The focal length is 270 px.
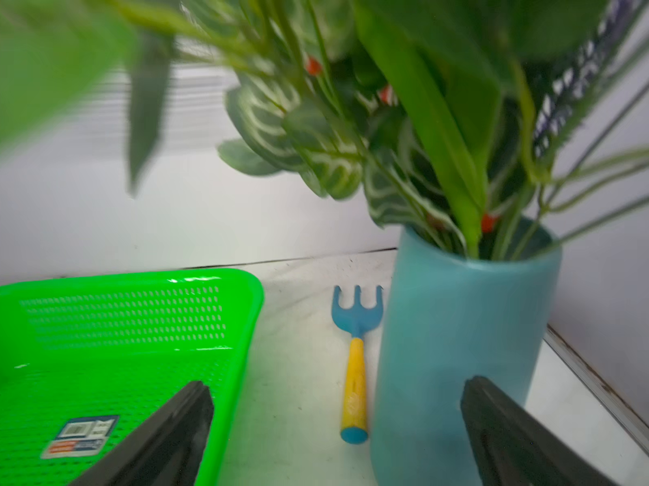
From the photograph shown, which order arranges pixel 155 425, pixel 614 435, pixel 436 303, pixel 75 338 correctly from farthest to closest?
pixel 75 338
pixel 614 435
pixel 436 303
pixel 155 425

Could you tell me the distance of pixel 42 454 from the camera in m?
0.273

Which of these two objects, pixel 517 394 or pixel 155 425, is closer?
pixel 155 425

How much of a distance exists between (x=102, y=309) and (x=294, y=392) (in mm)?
255

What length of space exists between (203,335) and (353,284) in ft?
0.751

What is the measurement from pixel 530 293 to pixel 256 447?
0.265 meters

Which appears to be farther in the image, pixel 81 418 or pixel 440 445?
pixel 81 418

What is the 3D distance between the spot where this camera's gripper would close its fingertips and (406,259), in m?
0.073

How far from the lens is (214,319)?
0.354 m

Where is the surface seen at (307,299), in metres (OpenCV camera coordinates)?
(-0.026, 0.082, 0.430)

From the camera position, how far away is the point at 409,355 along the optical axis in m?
0.152

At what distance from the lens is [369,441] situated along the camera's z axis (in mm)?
254

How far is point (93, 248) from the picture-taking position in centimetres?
50.5

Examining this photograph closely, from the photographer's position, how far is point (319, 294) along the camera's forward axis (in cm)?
43.8

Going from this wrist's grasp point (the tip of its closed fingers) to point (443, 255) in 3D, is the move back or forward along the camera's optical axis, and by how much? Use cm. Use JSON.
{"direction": "forward", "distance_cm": 2.6}

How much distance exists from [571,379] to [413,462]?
9.75 inches

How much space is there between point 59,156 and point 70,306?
242 mm

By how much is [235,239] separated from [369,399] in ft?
1.148

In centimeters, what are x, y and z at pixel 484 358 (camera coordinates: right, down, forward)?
(7.7, 5.2, 12.9)

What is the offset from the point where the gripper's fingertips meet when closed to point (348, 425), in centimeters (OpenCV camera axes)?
(1.8, 10.6, 15.5)

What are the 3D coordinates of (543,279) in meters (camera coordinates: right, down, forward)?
(0.096, 0.015, 0.116)

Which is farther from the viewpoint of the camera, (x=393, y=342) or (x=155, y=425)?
(x=393, y=342)

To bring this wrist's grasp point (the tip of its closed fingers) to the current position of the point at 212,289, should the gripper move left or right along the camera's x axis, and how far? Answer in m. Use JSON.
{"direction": "left", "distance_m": 0.141}

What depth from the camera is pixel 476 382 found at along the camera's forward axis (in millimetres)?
91

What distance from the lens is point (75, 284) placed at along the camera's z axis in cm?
33.6

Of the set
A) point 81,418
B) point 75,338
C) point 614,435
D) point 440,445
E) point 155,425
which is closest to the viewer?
point 155,425

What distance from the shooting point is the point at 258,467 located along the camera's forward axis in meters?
0.248
